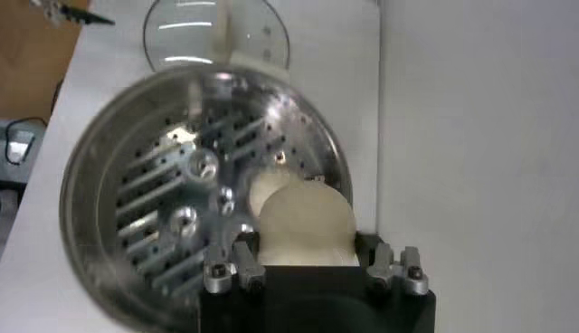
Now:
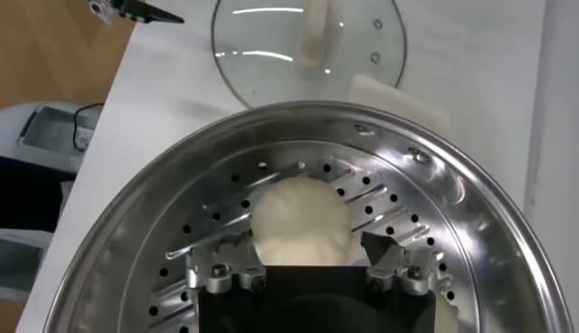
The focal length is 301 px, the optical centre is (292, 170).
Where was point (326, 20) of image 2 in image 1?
[226, 28]
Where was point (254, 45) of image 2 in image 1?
[178, 49]
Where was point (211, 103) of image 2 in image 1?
hidden
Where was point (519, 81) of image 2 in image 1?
[368, 67]
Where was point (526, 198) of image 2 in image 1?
[378, 143]
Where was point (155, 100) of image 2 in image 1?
[101, 91]
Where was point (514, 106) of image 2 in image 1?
[366, 83]
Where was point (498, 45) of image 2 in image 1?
[352, 44]
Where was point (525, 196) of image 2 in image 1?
[377, 141]
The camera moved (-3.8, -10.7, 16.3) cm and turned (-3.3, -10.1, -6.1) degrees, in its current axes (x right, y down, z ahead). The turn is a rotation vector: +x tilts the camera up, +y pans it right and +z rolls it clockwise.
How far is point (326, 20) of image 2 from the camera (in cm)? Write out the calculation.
In image 1: (226, 28)
Lens distortion: small
Corrected for the turn = (226, 28) rotated by (3.3, 10.1, 6.1) degrees = (295, 6)
Disparity in x = 295 - 326 = -31 px
Pixels from centre = 295 - 292 = 3 px
Depth = (focal length × move right - pixels from centre × move ahead) / disparity = (301 × (-3.8) - 3 × 16.3) / (-31) = (-1143.8 - 48.9) / (-31) = -1192.7 / (-31) = 38.5 cm
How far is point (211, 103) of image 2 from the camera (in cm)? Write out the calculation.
In image 1: hidden, so can't triangulate
Depth by eye ≈ 41.0 cm
